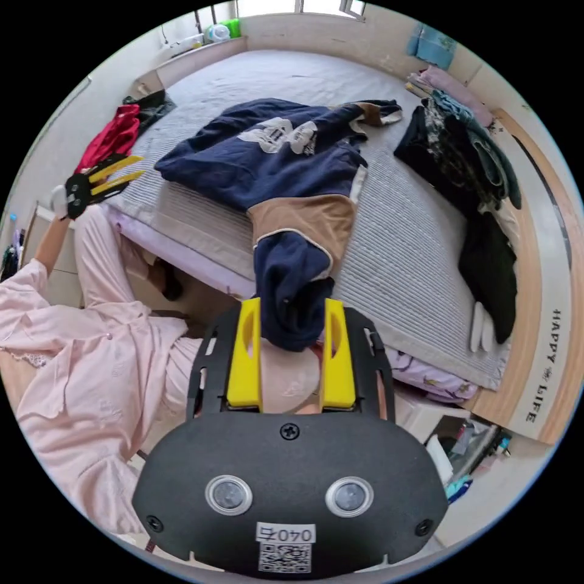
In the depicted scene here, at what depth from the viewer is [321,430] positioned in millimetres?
44

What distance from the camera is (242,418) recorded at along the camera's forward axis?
4.6 cm

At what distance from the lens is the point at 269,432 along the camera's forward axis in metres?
0.043

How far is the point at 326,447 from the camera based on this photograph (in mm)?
39

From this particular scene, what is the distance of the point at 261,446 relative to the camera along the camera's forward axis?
0.040 meters

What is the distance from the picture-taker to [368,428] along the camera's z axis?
4.3 centimetres

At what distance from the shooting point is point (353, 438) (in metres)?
0.041

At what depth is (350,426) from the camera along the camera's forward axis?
44 mm

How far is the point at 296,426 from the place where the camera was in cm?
4.5
